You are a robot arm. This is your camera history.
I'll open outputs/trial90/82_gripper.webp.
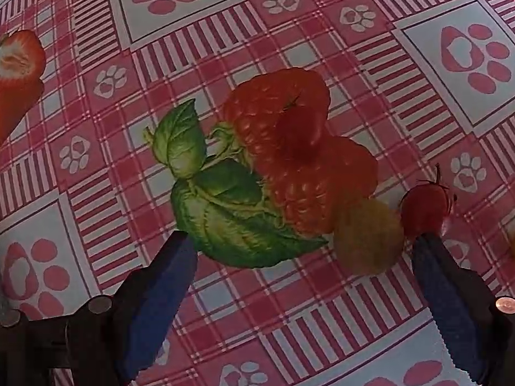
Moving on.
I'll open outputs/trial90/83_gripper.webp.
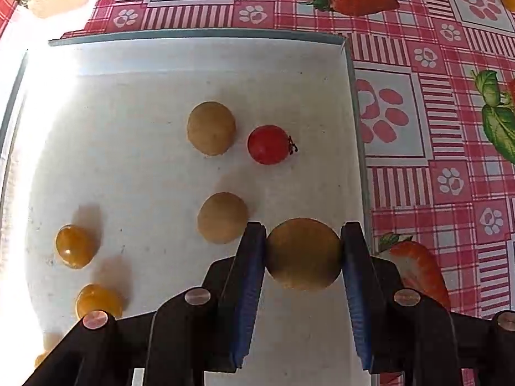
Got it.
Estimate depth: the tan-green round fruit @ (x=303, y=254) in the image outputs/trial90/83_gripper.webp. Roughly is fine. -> 0.11 m.
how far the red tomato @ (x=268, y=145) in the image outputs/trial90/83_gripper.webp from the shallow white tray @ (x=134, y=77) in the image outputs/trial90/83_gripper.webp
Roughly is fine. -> 0.10 m.
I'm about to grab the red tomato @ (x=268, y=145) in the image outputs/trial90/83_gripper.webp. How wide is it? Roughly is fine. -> 0.02 m.
